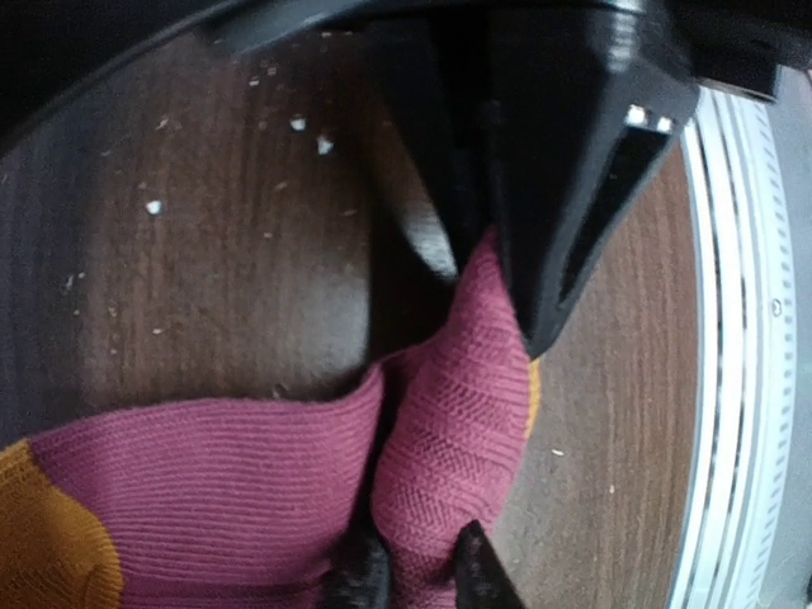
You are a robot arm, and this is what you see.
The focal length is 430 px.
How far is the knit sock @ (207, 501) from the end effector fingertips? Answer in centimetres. about 5.0 centimetres
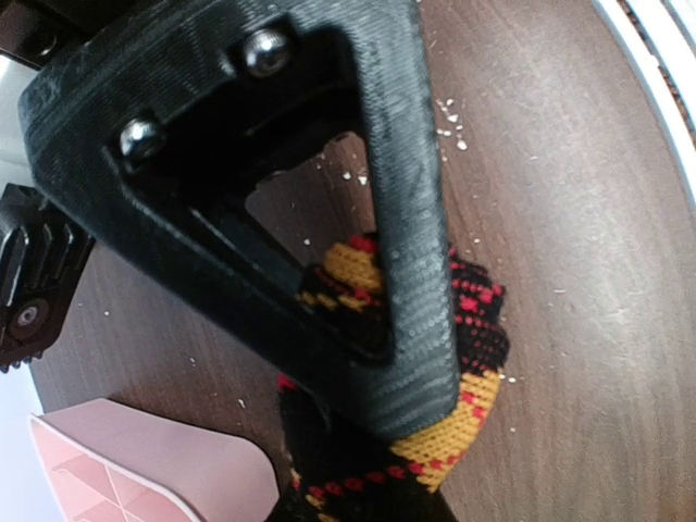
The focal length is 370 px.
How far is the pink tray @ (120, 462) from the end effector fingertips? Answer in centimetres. about 16.9 centimetres
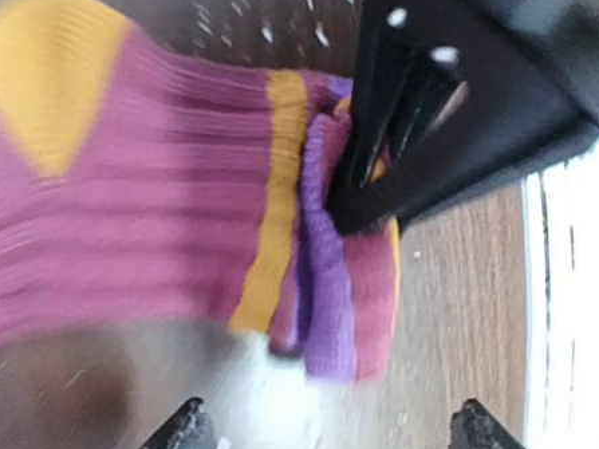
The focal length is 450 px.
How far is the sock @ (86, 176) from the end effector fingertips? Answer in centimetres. about 8.7 centimetres
